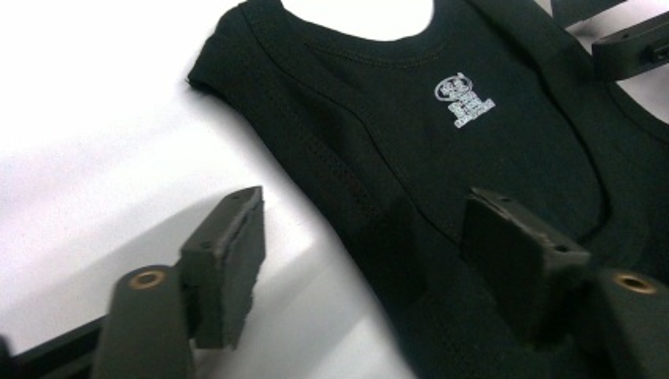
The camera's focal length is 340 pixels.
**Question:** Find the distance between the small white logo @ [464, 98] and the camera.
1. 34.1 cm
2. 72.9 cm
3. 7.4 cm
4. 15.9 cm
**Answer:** 4. 15.9 cm

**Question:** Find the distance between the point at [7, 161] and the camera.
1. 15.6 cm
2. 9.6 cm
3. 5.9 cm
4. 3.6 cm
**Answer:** 2. 9.6 cm

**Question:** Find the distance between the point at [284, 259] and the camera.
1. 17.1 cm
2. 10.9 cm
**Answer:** 2. 10.9 cm

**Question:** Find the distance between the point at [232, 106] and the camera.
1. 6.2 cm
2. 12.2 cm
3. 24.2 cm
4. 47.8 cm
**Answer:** 2. 12.2 cm

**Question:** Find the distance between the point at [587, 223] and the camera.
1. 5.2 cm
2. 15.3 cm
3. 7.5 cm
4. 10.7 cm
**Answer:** 2. 15.3 cm

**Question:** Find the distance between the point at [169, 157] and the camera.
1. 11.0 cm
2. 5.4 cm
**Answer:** 1. 11.0 cm

